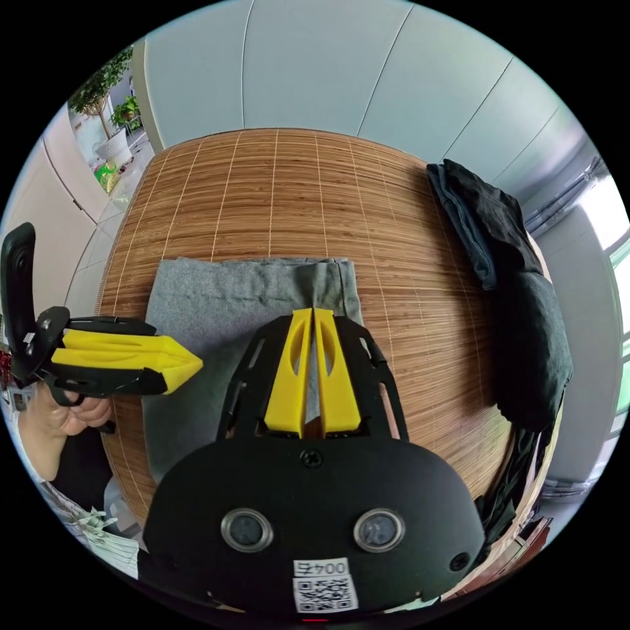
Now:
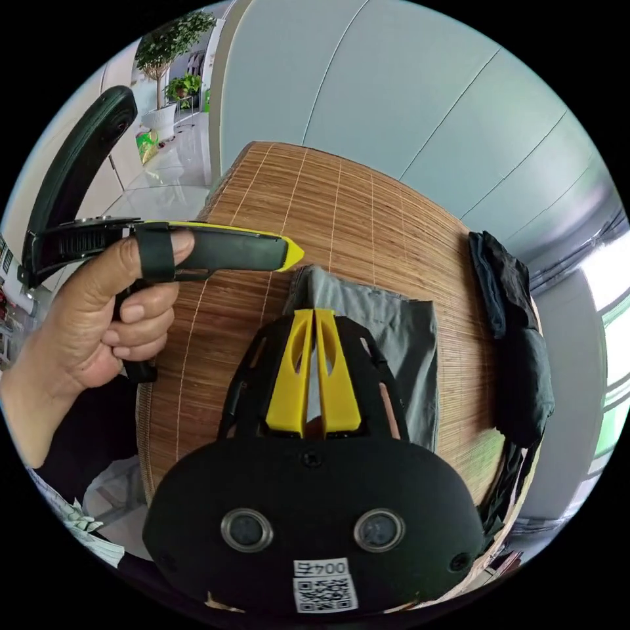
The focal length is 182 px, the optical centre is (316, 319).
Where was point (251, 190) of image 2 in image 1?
[150, 203]
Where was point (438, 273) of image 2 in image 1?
[377, 219]
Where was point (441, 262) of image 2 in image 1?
[384, 204]
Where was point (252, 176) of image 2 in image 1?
[152, 188]
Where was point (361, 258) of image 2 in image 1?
[251, 230]
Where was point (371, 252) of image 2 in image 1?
[266, 218]
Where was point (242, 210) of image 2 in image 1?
[140, 226]
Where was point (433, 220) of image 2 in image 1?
[371, 160]
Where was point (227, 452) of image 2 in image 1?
on the gripper
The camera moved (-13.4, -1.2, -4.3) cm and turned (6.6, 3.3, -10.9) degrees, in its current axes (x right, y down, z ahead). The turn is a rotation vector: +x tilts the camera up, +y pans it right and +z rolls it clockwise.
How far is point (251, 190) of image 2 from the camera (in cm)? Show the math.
Match in image 1: (150, 203)
Lens distortion: too large to triangulate
Depth by eye: about 22.3 cm
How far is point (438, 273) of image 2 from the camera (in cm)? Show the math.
Match in image 1: (377, 219)
Lens distortion: too large to triangulate
Depth by eye: about 30.0 cm
